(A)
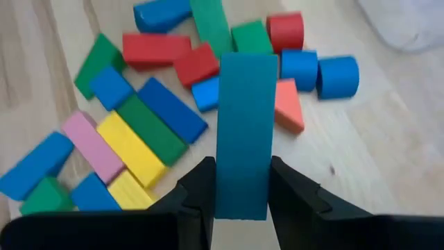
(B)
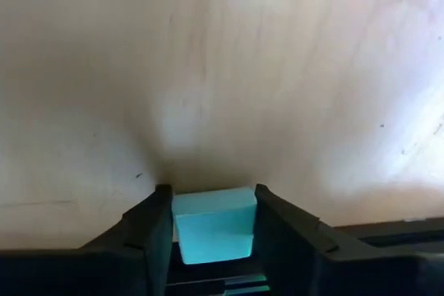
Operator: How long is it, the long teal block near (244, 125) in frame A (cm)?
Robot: Roughly 7.3 centimeters.
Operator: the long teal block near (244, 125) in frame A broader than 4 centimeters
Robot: No.
